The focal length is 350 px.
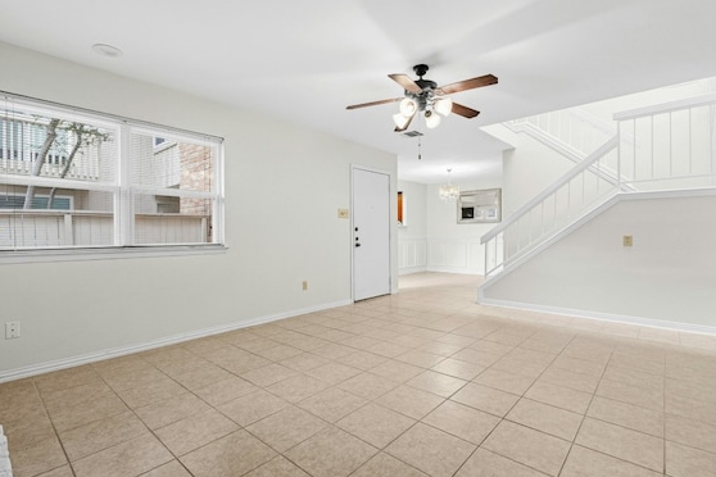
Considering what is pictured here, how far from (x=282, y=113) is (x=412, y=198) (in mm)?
5814

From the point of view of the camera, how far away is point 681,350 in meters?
3.26

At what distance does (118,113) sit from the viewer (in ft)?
10.2

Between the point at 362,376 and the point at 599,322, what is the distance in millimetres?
3262

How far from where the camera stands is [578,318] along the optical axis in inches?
175

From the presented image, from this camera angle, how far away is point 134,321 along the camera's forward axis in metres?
3.23

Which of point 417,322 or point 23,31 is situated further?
point 417,322

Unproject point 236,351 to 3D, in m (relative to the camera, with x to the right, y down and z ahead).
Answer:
(-1.13, 1.05, 3.25)

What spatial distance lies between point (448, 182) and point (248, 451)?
27.5 ft

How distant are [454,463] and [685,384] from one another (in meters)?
2.10

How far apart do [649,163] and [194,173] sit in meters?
6.03

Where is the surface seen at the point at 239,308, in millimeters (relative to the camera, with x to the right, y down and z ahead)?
(-1365, 799, 4009)

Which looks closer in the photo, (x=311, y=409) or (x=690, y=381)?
(x=311, y=409)

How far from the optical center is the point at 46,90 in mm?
2743

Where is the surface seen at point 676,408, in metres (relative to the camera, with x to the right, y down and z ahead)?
(1.99, 1.06, 2.23)

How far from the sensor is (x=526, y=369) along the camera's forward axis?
2830 millimetres

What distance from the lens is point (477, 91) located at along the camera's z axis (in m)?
3.51

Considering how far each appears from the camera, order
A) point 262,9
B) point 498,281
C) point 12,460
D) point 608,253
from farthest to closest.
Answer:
1. point 498,281
2. point 608,253
3. point 262,9
4. point 12,460

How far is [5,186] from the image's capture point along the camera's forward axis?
103 inches

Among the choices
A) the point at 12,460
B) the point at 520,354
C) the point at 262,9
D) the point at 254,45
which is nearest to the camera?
the point at 12,460

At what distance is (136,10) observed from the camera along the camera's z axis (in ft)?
7.30

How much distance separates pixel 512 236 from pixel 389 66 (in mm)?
4149

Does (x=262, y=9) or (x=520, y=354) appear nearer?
(x=262, y=9)
